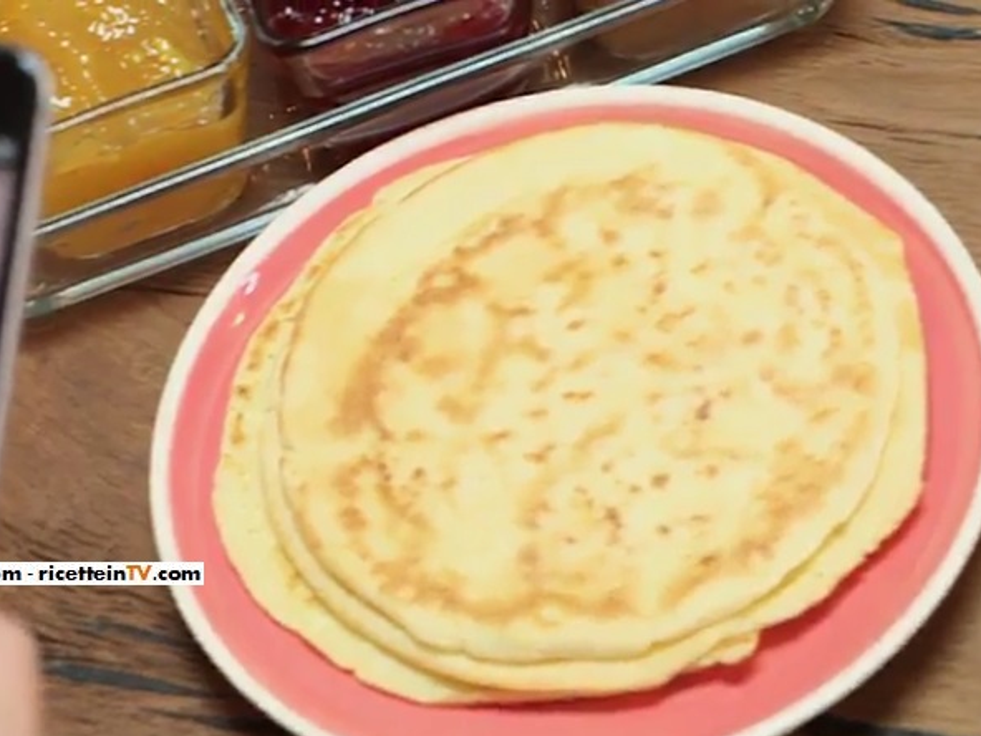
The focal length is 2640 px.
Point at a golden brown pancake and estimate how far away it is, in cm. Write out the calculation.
Location: (529, 405)
Edge pixels: (221, 529), (912, 310)
Size in the image = √((912 − 221)² + (529 − 310)²) = 725 px
Physical size ≈ 18.0 cm
Distance = focal length × physical size / size in the image = 2640 × 18.0 / 725 = 65.5 cm
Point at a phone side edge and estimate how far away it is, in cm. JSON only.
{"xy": [7, 348], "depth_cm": 59.6}
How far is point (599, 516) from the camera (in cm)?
63.9
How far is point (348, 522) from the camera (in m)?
0.65
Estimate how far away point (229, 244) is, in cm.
74.8
